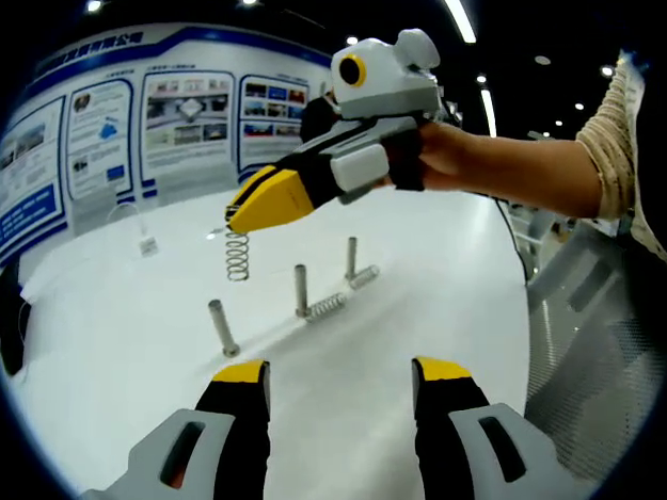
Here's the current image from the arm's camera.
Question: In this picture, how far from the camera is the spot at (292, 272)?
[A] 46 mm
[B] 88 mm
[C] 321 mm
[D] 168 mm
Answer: C

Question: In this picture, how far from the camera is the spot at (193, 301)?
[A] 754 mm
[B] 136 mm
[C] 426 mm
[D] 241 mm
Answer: D

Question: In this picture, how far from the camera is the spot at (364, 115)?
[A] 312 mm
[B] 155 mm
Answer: B

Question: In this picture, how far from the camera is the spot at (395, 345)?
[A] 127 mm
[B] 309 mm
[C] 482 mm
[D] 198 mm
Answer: D

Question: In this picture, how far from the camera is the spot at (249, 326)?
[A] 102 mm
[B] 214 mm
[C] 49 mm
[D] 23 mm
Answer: B

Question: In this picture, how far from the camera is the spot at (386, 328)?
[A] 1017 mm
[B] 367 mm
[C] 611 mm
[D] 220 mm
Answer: D

